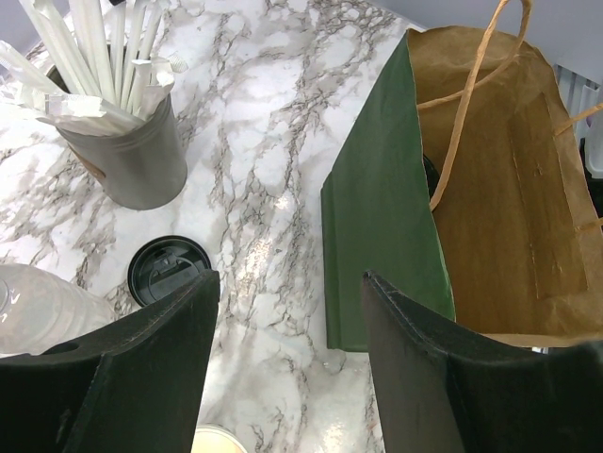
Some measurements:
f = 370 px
I need to center on the brown paper bag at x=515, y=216. Shift left or right?
[A] right [B] left
A
Gripper needs to go left or right to reach the black lid at x=171, y=261?
[A] left [B] right
A
If we only count the gripper's forward direction, how far is the brown paper bag from the fingertips?
[A] 0.209 meters [B] 0.116 meters [C] 0.064 meters
B
What forward advance puts the fingertips level with the black lid at x=171, y=261?
[A] 0.295 meters [B] 0.099 meters [C] 0.171 meters [D] 0.510 meters
C
